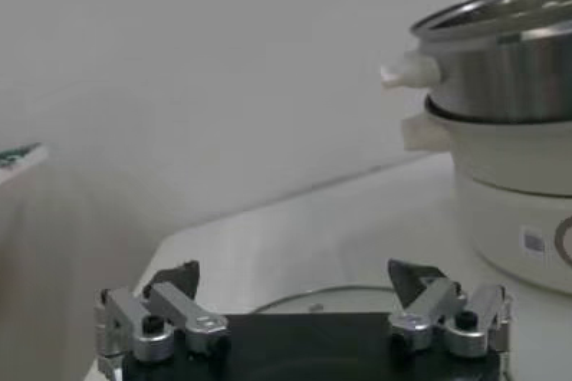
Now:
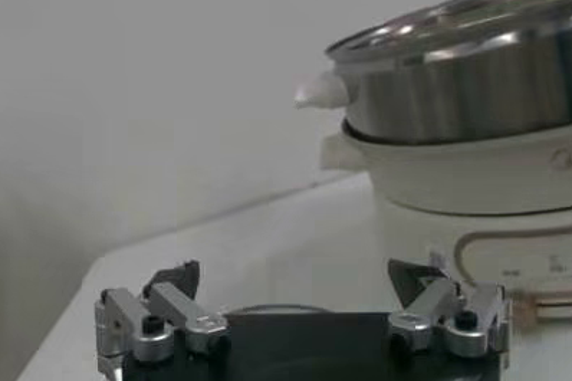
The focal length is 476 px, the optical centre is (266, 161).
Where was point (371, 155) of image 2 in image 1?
[460, 135]
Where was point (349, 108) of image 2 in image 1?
[438, 87]
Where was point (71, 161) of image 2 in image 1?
[136, 144]
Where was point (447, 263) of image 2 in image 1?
[545, 247]
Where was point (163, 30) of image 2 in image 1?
[228, 14]
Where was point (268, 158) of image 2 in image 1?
[330, 142]
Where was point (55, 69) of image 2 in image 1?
[122, 53]
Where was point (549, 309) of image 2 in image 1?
out of view
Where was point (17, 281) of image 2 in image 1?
[84, 259]
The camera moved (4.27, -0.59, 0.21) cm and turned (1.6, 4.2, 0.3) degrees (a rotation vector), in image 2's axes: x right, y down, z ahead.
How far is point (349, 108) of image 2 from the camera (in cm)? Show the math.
Match in image 1: (438, 87)
Lens distortion: small
With the camera's turn undone = (438, 87) rotated by (-1.6, -4.2, -0.3) degrees = (399, 101)
Parallax in x = 399 - 349 = 50 px
Pixels from centre = 399 - 266 = 133 px
Depth = (focal length × move right - pixels from centre × move ahead) / parallax = (476 × 4.27 - 133 × 0.21) / 50 = (2032.52 - 27.93) / 50 = 2004.59 / 50 = 40.1 cm
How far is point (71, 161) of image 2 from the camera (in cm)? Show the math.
Match in image 1: (136, 144)
Lens distortion: small
With the camera's turn undone = (136, 144) rotated by (-1.6, -4.2, -0.3) degrees = (98, 158)
Parallax in x = 98 - 71 = 27 px
Pixels from centre = 98 - 266 = -168 px
Depth = (focal length × move right - pixels from centre × move ahead) / parallax = (476 × 4.27 - (-168) × 0.21) / 27 = (2032.52 - (-35.28)) / 27 = 2067.8 / 27 = 76.6 cm
